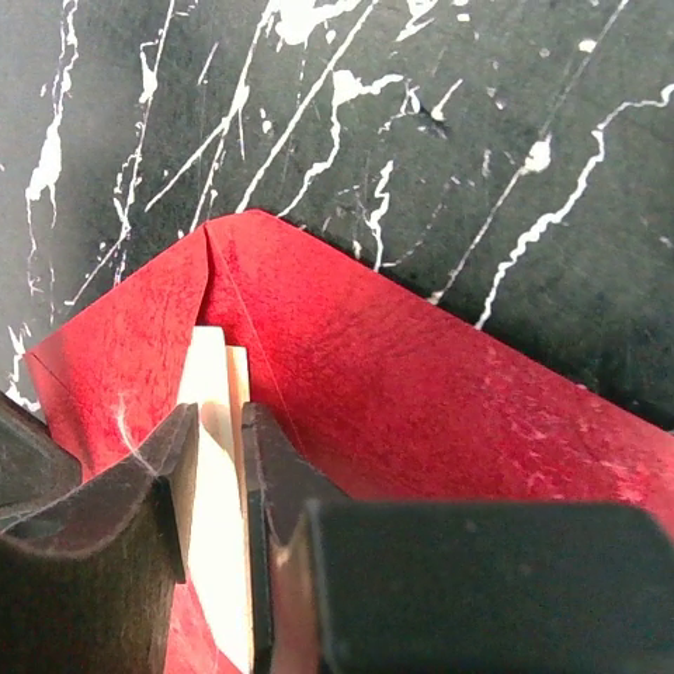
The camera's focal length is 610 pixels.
Input: the envelope at (423, 413) less than 7 cm from the end effector fingertips
Write 1 for yes and 0 for no.
Output: 1
